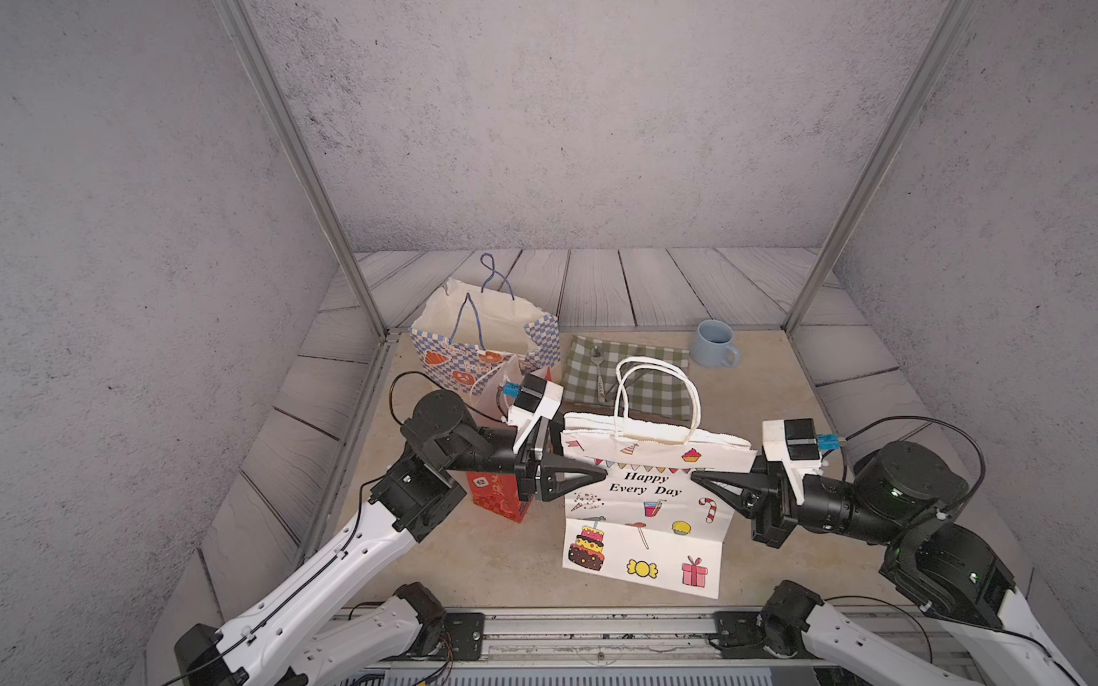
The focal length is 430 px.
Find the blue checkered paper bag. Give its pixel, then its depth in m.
(460, 330), 0.851 m
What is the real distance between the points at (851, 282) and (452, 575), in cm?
108.7
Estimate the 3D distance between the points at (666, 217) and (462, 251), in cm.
50.5
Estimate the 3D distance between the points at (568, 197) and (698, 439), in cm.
70.2
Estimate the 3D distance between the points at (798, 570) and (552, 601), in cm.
47.1
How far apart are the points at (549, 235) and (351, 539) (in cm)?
80.2
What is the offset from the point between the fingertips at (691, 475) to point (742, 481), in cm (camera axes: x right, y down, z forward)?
4.3, -0.3, -3.8
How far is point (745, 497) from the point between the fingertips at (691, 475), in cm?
6.1
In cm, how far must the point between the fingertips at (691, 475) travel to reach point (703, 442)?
6.4
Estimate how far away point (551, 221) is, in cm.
102.5
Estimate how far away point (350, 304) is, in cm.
113.0
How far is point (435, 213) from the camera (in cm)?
100.9
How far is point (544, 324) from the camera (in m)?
0.90
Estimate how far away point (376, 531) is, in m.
0.46
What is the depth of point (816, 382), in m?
1.16
